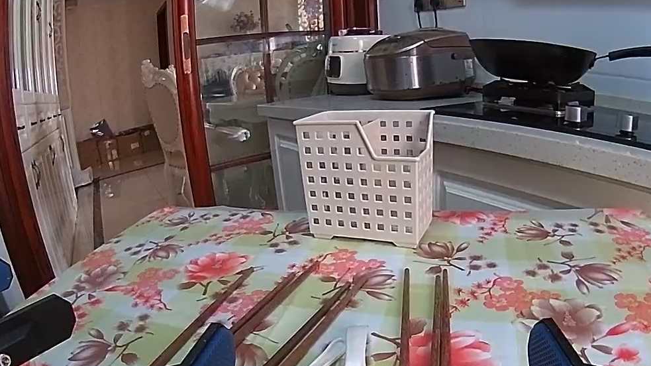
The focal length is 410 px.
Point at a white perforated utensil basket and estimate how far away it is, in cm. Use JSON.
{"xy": [365, 180], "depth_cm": 45.4}
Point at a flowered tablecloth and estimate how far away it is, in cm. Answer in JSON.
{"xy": [613, 313], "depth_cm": 32.0}
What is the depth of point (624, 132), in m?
0.58
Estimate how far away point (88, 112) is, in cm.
440.0
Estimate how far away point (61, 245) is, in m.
1.78
